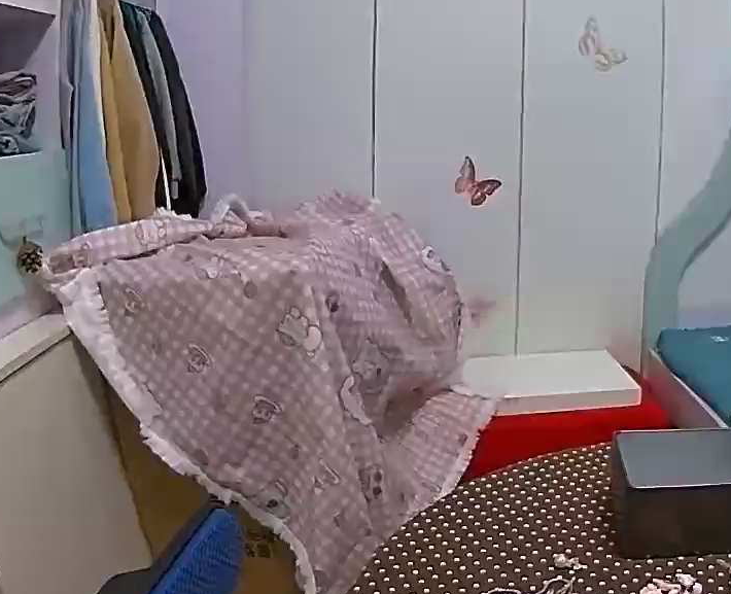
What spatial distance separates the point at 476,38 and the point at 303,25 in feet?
1.52

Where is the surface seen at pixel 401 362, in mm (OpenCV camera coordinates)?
(71, 132, 1272)

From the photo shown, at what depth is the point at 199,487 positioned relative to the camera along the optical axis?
112.9 cm

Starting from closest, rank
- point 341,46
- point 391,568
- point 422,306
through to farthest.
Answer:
point 391,568 < point 422,306 < point 341,46

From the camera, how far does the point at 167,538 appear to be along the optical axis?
3.870 feet

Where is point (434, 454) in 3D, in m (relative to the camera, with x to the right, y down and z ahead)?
(0.153, 0.358, 1.405)

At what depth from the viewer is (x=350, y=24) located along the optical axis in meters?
1.58

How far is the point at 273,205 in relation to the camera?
1719 millimetres

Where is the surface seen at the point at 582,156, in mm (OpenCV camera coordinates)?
(577, -388, 1621)

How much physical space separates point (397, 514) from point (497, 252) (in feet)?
2.78

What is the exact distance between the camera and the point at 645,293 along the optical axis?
1.69 metres

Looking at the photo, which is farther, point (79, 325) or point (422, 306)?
point (422, 306)

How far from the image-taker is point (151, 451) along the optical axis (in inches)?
44.36

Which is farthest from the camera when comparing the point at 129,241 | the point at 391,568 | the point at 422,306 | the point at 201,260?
the point at 422,306

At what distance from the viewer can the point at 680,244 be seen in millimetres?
1629

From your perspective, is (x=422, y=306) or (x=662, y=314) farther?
(x=662, y=314)

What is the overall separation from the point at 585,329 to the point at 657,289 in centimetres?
24.2

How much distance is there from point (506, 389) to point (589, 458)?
96.7 centimetres

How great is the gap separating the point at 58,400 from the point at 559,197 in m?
1.33

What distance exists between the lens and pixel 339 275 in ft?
3.59

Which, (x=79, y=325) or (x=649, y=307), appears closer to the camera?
(x=79, y=325)

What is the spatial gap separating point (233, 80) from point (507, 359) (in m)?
1.07

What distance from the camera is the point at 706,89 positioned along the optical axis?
1.53 m
